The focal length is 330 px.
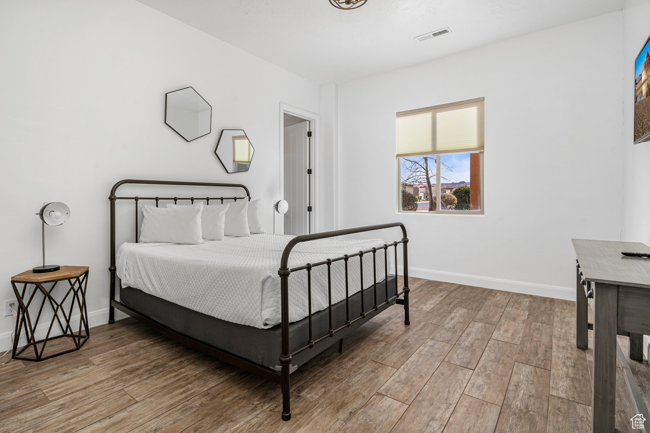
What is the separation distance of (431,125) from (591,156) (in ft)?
5.42

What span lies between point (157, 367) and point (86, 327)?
2.62 ft

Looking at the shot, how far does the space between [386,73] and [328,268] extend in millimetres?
3451

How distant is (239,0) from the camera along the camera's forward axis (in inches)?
109

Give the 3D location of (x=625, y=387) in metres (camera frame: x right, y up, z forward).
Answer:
(1.58, -0.90, 1.72)

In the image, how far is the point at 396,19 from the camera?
3.08m

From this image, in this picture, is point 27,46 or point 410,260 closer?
point 27,46

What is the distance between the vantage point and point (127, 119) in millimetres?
2799

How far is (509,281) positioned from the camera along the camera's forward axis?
3.56 m

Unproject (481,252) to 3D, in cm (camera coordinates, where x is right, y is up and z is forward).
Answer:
(179, -41, 374)

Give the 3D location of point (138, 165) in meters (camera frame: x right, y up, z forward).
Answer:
(-1.65, 0.45, 2.89)

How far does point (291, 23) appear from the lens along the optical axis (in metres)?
3.16

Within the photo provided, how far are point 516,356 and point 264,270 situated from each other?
1.72 m

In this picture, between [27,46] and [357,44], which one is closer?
[27,46]

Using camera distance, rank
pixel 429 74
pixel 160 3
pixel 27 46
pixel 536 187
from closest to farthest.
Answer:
pixel 27 46 < pixel 160 3 < pixel 536 187 < pixel 429 74

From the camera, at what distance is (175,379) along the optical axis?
1838 millimetres

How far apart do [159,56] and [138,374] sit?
8.76ft

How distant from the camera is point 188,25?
322 centimetres

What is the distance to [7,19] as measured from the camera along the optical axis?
2170 mm

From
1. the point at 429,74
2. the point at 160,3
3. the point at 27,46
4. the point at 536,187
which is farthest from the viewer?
the point at 429,74

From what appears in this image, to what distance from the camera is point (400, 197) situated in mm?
4410

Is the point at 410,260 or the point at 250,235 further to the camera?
the point at 410,260

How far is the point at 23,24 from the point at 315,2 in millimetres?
2129
